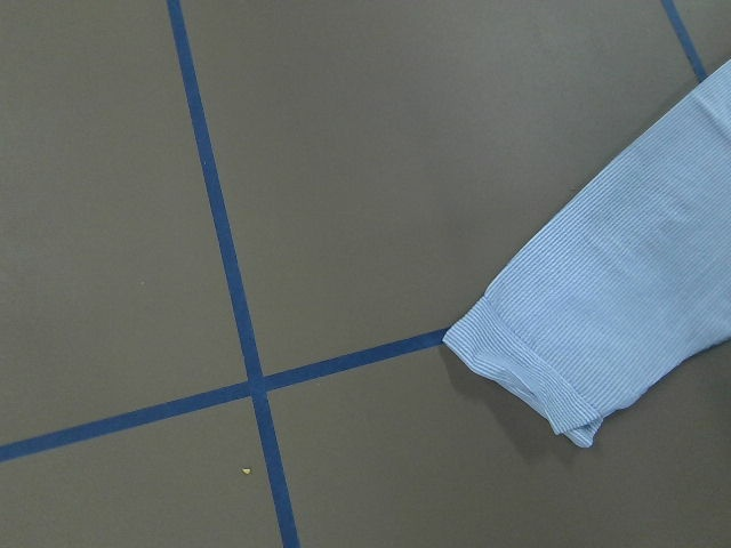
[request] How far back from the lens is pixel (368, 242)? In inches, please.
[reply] It's 15.0 inches away.
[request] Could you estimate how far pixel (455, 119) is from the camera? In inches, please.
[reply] I'd say 16.1 inches.
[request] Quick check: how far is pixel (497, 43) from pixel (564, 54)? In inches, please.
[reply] Roughly 2.2 inches.
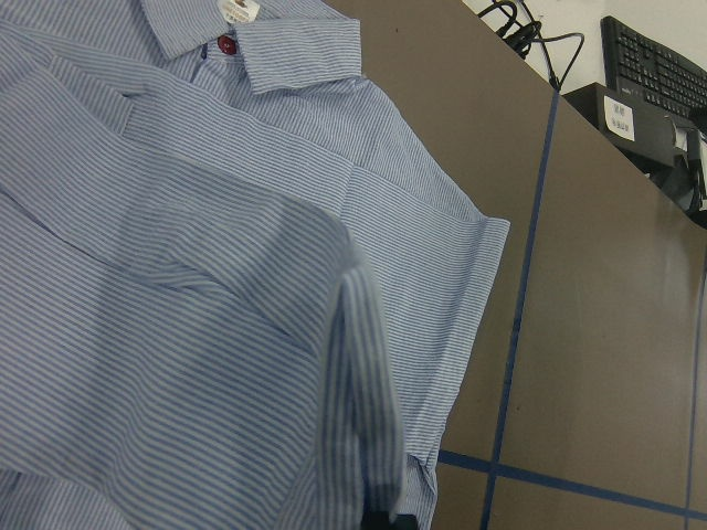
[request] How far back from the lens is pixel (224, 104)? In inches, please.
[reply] It's 12.9 inches away.
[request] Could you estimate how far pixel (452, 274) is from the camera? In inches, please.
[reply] I'd say 17.0 inches.
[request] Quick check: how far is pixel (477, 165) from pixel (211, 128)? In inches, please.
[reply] Roughly 10.1 inches.
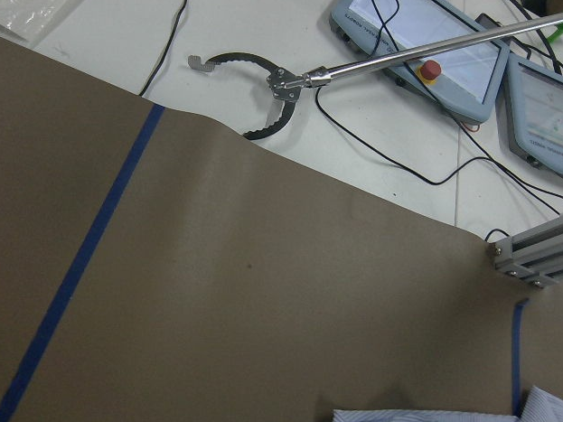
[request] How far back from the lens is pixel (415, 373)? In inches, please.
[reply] It's 14.1 inches away.
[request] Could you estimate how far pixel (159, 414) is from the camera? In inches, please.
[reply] I'd say 11.0 inches.
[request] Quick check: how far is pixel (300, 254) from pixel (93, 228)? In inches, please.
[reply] Roughly 6.6 inches.
